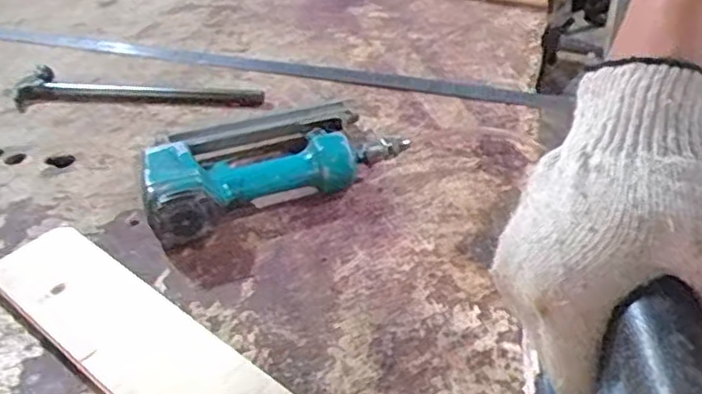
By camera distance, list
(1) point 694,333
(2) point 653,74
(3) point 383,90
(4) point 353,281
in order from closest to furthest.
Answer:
(1) point 694,333 → (2) point 653,74 → (4) point 353,281 → (3) point 383,90

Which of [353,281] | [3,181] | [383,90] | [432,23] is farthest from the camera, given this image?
[432,23]

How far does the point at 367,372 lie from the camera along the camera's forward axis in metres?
0.51

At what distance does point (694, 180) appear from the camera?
0.28m

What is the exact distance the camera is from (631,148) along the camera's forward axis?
0.29 m

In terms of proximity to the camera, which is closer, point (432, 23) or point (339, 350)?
point (339, 350)

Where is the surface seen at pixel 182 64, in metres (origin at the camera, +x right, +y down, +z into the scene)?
(-0.224, -0.176, 0.931)

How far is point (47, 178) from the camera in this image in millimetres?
740

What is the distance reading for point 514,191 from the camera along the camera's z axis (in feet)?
2.20

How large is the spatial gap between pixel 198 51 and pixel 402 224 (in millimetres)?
461

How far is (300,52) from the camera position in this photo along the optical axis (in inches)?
36.52

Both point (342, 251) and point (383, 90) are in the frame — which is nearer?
point (342, 251)

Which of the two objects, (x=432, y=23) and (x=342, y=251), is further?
(x=432, y=23)

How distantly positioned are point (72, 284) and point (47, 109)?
35.8 cm

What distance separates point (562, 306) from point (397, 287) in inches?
12.33

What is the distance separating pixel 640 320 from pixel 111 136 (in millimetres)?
670

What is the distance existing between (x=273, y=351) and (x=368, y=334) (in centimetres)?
7.4

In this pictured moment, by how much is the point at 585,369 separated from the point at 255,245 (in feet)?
1.30

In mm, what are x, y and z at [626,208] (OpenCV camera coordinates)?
(108, 5, 274)

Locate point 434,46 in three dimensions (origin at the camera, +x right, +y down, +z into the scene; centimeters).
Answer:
(11.0, -19.7, 91.7)

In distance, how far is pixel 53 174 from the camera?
74.7 cm

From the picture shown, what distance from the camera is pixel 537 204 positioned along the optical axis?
12.11 inches

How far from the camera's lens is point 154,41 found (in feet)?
3.33
